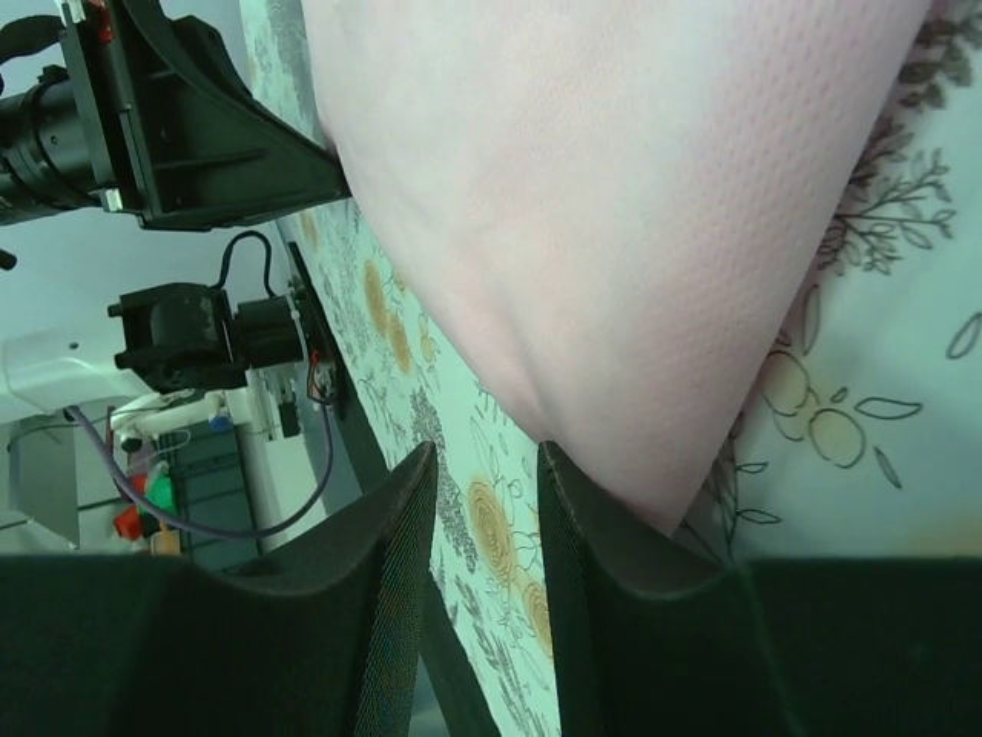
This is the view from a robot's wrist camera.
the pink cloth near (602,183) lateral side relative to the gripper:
right
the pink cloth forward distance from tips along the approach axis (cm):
0.8
